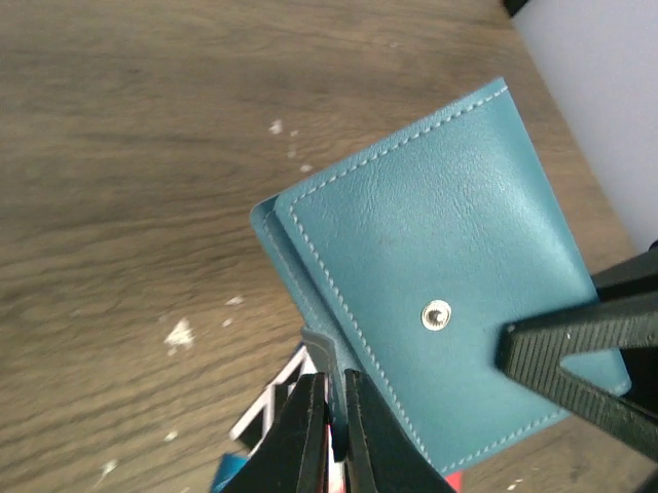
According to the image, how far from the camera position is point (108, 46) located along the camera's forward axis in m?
0.307

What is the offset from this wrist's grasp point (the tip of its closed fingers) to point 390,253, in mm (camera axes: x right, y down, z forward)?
(15, -34, 16)

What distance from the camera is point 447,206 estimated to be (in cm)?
10.9

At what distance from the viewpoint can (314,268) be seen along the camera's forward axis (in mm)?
113

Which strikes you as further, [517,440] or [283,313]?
[283,313]

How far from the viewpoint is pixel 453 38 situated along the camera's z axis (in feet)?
1.827

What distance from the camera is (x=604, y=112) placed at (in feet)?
2.032

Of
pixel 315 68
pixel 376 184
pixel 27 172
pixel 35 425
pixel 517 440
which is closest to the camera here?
pixel 376 184

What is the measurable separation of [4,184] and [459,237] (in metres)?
0.269

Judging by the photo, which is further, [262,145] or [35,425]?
[262,145]

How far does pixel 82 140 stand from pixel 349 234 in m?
0.249

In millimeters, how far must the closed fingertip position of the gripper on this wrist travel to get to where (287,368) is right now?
189

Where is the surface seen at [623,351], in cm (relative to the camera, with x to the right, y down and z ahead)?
(10.5, 3.7, 14.4)

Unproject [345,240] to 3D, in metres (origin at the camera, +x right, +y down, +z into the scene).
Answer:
(0.003, -0.003, 0.110)

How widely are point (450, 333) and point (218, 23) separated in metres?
0.370

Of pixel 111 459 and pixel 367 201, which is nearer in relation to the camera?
pixel 367 201

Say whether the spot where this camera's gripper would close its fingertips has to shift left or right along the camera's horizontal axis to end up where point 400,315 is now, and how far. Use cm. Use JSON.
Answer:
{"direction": "right", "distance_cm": 1.9}

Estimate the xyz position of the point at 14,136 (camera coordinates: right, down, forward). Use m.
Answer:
(-0.202, -0.073, 0.253)

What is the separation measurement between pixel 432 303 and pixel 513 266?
0.082 ft

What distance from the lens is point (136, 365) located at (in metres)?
0.237

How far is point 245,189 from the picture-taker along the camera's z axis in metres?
0.315

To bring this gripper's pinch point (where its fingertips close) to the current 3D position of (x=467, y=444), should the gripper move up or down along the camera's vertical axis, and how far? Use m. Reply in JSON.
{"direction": "down", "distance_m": 0.027}

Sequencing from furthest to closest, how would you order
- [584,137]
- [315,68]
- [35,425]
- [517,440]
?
[584,137], [315,68], [35,425], [517,440]

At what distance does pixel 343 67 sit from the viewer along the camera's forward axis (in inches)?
16.73

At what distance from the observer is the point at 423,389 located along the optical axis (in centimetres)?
12.2

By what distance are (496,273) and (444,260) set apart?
0.051ft

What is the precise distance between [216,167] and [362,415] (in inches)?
10.85
